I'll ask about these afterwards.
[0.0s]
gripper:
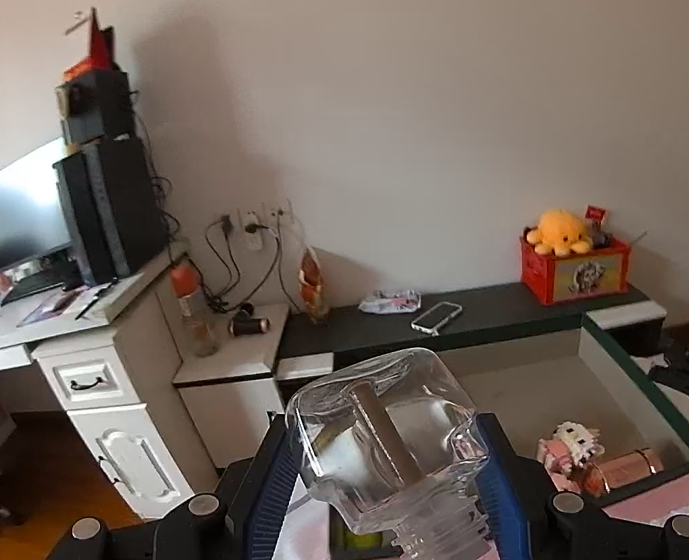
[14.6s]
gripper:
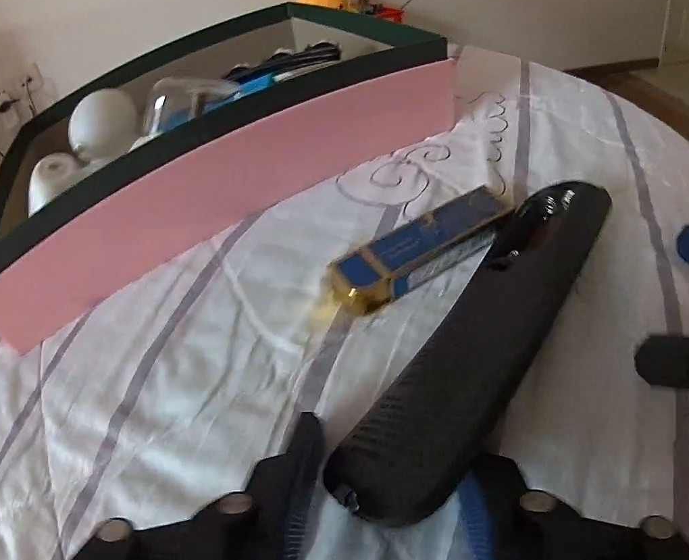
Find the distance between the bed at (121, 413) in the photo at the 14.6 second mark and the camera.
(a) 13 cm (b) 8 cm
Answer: a
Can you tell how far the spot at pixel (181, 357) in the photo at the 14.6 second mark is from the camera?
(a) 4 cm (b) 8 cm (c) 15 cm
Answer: c
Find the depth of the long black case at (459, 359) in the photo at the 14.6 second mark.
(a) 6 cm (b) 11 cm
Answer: b
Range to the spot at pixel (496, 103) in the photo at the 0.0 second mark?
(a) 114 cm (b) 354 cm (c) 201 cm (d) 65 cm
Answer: a
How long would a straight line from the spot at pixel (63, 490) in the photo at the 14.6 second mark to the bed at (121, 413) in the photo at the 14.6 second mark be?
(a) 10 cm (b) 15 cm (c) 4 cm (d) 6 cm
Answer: c
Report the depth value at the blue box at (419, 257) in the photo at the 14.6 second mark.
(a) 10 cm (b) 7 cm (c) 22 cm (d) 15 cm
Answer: d
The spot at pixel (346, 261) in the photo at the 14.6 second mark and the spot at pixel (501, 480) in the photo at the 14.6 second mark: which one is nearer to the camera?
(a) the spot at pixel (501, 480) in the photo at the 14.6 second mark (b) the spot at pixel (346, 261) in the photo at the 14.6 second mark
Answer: a
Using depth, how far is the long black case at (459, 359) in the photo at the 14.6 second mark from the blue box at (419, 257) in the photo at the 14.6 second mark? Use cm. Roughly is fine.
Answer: 5 cm
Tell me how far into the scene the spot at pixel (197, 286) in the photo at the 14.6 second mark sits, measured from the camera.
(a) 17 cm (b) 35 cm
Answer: a
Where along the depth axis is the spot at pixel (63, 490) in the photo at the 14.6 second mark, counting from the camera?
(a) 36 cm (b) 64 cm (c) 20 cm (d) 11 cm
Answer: d
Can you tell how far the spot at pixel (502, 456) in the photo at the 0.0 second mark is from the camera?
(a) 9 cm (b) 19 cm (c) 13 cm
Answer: a
